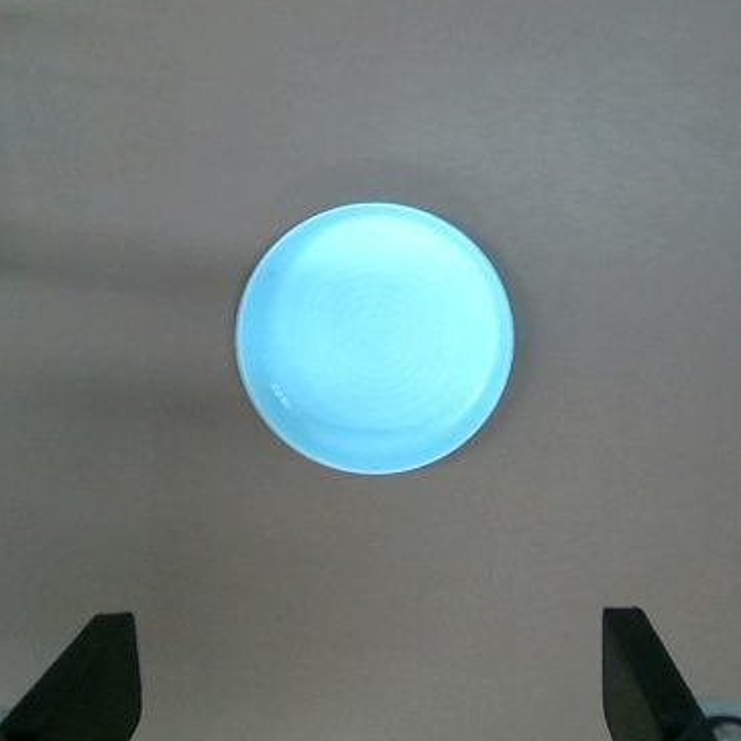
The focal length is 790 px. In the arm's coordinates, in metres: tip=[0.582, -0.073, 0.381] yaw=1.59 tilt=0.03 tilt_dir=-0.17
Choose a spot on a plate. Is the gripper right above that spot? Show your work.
Plate: pixel (373, 314)
Going straight down, the gripper lands at: (404, 343)
Offset right in the image ≈ -0.021 m
Offset up in the image ≈ 0.019 m
Image right, in the arm's axes = (cos(yaw), sin(yaw)) = (cos(1.59), sin(1.59)) = (-0.019, 1.000)
Image up, in the arm's axes = (-sin(yaw), cos(yaw)) = (-1.000, -0.019)
Move = offset right × image right + offset up × image up = -0.021 × (-0.019, 1.000) + 0.019 × (-1.000, -0.019) = (-0.019, -0.021) m
Target = tip + move = (0.582, -0.073) + (-0.019, -0.021) = (0.563, -0.094) m
Distance to move = √((-0.019)² + (-0.021)²) = 0.028 m
Lined up (within 0.02 m)? 0.028 ≥ 0.02, so no
